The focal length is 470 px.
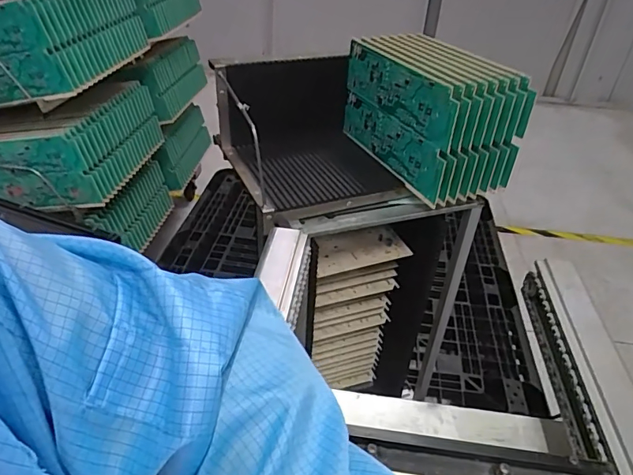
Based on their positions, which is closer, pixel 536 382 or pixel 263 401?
pixel 263 401

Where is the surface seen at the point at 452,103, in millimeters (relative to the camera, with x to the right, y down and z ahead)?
(167, -164, 575)

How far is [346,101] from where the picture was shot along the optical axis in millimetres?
807

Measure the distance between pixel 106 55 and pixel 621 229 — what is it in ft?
5.49

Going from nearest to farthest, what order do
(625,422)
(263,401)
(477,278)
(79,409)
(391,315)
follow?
(79,409), (263,401), (625,422), (391,315), (477,278)

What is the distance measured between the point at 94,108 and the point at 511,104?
2.828ft

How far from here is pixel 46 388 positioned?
7.86 inches

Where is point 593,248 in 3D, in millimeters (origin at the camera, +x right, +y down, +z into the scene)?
(922, 38, 1561)

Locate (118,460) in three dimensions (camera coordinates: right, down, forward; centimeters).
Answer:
(-9.6, 10.8, 22.8)

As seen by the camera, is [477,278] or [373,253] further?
[477,278]

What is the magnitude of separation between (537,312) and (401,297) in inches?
16.25

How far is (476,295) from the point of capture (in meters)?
1.29

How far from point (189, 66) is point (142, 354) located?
130.8 centimetres

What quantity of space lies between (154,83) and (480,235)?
1047 millimetres

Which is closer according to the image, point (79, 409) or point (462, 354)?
point (79, 409)

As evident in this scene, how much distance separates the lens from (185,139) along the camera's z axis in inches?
57.06

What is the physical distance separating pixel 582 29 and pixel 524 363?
5.608 feet

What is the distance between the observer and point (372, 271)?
0.86 meters

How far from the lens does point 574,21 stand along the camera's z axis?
208.1 cm

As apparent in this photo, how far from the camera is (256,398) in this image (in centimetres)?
24.8

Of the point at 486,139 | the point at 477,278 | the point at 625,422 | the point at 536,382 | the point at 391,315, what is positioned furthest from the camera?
the point at 477,278

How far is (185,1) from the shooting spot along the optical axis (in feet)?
4.08

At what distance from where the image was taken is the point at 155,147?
128.2 cm
